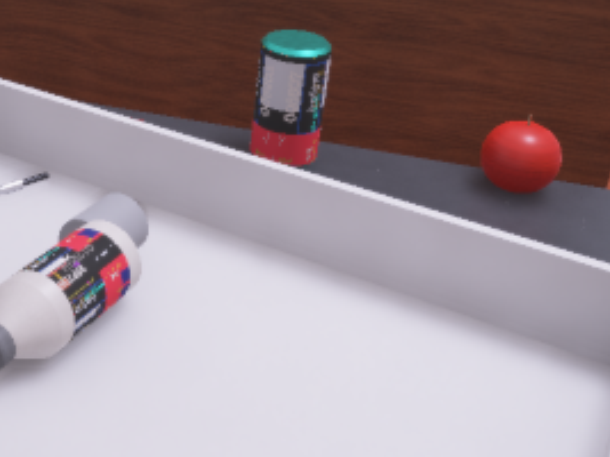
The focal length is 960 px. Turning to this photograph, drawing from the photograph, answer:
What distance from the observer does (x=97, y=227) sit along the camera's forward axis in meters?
0.682

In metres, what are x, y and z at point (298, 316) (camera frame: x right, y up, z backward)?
(-0.006, -0.064, -0.725)

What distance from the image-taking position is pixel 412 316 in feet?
2.450

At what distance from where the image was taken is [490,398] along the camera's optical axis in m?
0.676

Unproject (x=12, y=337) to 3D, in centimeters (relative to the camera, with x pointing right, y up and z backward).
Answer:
(-18.4, -7.0, -59.5)

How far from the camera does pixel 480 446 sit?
63.3 centimetres

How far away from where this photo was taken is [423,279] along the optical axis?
29.91 inches

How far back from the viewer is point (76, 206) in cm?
82.0

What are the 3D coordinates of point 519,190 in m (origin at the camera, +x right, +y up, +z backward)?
(0.196, 0.037, -0.938)

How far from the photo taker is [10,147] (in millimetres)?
881

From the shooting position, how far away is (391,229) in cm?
75.2

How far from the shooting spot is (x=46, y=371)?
0.629m
